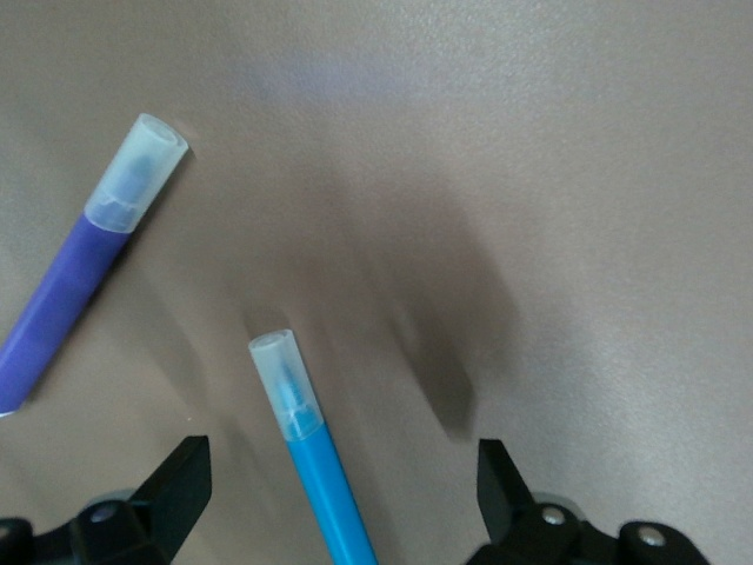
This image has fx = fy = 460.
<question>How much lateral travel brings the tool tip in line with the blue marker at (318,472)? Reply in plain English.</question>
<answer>In the left-right direction, the blue marker at (318,472) is displaced from the claw by 1.1 cm to the left.</answer>
